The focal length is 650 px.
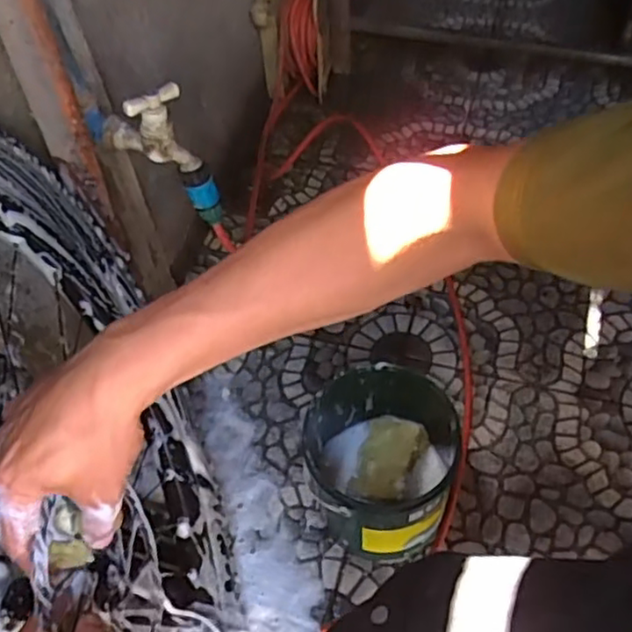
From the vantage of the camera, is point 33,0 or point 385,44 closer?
point 33,0

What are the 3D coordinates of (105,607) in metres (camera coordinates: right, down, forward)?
(-0.144, 0.200, 0.445)

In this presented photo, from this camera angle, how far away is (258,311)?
1.236ft

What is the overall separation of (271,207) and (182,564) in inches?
26.58

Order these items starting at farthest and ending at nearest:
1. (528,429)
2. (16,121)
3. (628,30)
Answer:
(628,30) → (528,429) → (16,121)

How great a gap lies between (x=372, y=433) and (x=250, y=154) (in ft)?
2.199

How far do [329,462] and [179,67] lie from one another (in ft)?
2.102

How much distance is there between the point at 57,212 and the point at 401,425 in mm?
476

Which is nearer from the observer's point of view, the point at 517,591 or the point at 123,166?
the point at 517,591

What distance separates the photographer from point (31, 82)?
55.5 centimetres

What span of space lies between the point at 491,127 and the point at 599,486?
0.747m

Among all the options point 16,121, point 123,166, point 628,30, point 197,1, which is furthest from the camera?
point 628,30

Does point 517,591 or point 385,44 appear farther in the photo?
point 385,44

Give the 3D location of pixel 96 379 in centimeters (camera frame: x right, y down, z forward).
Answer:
(-12.3, 3.6, 36.5)

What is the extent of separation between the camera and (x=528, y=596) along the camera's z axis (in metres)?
0.483

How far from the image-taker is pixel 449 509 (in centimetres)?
83.3

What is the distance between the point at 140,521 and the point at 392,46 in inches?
48.73

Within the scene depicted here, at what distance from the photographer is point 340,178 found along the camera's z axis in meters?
1.243

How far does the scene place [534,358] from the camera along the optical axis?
96.3cm

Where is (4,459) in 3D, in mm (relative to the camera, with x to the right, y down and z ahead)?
(-178, 82, 371)

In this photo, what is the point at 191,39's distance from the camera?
3.362 feet

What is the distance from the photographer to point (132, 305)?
0.717 meters

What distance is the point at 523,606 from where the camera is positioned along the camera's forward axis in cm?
47.5
